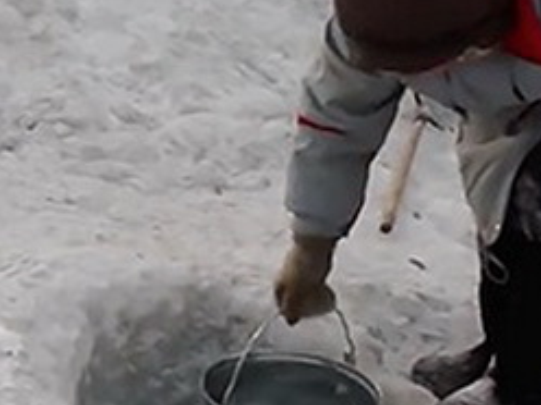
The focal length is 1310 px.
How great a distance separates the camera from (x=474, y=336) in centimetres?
273

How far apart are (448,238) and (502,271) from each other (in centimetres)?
100

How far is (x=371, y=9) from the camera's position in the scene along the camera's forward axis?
1.64 metres

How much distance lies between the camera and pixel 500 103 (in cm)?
197

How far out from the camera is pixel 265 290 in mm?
2724

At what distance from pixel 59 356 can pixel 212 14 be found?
2321mm

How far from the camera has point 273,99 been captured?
395 centimetres

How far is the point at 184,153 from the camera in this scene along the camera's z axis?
3481mm

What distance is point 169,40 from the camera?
413cm

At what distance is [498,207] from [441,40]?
0.55 metres

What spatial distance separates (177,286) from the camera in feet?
8.80

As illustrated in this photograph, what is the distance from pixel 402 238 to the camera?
3160mm

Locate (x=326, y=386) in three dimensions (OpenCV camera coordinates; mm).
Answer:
(98, 338, 2445)

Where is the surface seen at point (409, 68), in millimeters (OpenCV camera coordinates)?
(173, -170, 1687)

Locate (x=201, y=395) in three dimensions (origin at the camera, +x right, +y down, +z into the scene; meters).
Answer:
(-0.13, 0.36, 2.44)
